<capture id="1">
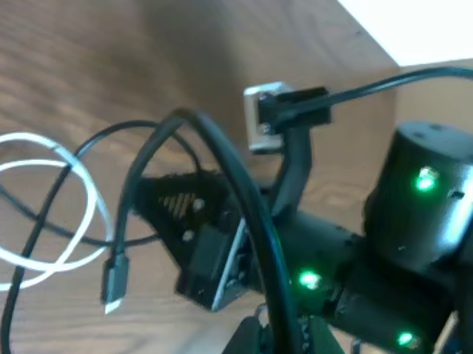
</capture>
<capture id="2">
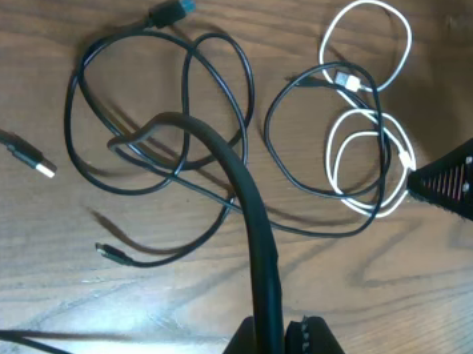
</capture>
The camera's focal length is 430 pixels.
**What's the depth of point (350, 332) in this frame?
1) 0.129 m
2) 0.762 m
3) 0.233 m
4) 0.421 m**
4

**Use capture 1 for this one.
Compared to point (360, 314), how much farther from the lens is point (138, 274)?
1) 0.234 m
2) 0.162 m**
1

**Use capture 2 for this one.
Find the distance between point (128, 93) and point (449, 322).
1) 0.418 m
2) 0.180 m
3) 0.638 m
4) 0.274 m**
1

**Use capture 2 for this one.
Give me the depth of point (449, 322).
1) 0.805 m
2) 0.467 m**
2

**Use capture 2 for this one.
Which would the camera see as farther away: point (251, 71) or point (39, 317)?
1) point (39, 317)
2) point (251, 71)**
2

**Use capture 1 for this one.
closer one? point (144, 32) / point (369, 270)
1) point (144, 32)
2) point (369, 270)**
2

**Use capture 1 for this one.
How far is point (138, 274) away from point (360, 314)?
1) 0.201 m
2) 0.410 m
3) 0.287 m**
3

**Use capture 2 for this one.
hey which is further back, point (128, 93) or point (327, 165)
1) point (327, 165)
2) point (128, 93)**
1

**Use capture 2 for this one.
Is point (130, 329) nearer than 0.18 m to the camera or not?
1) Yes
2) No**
2

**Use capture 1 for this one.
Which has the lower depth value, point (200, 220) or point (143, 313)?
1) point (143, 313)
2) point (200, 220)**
2

